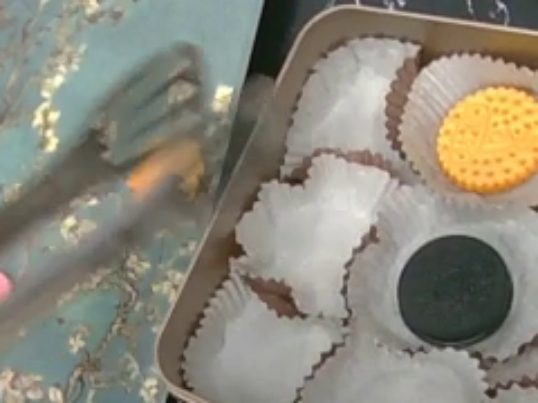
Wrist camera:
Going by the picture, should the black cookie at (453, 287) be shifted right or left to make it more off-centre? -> right
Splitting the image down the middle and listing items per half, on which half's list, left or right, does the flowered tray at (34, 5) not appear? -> right
